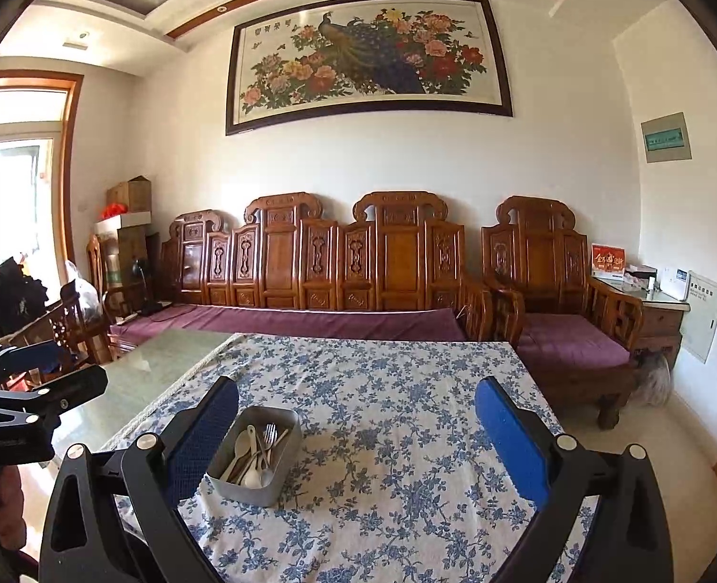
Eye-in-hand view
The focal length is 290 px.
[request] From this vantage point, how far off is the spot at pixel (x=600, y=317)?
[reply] 117 cm
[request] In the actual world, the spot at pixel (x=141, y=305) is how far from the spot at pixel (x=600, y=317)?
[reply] 287 cm
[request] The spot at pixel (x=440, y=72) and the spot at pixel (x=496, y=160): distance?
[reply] 62 cm
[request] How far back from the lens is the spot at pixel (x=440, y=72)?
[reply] 132 cm
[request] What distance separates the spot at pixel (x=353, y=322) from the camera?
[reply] 143 cm
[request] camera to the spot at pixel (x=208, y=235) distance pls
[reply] 180 cm
